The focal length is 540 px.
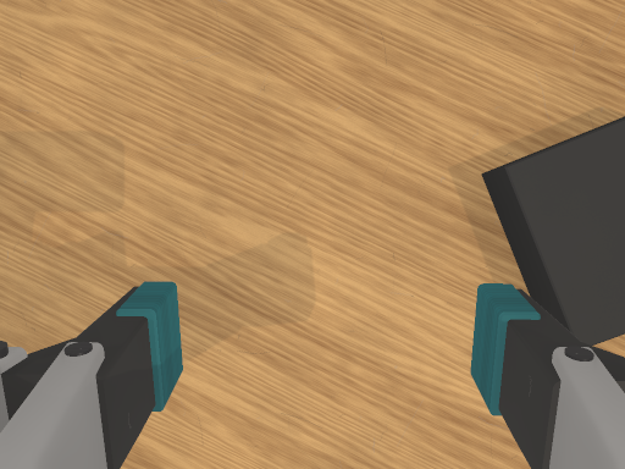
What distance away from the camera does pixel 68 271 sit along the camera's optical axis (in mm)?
299

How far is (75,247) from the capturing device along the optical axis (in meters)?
0.298

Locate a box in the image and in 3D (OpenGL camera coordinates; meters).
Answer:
(570, 229), at (0.110, 0.002, -0.229)

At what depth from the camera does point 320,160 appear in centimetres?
28.4

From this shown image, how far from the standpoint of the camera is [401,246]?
282mm

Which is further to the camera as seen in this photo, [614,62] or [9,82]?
[9,82]

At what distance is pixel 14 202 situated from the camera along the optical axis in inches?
11.80

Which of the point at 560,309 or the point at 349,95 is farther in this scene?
the point at 349,95

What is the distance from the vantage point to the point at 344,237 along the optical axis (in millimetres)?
284

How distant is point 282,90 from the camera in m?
0.284

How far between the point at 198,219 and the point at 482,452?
195mm

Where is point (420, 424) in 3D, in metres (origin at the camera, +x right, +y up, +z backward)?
(0.057, -0.100, -0.285)

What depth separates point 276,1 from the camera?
28.2cm

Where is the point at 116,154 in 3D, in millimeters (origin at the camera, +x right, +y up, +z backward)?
(-107, 44, -293)

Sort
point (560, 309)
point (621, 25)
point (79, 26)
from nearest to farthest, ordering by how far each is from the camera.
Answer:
point (560, 309)
point (621, 25)
point (79, 26)

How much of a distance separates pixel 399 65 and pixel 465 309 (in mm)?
131

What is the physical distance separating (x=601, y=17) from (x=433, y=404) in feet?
0.701

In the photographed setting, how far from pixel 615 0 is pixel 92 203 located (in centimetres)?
29.0
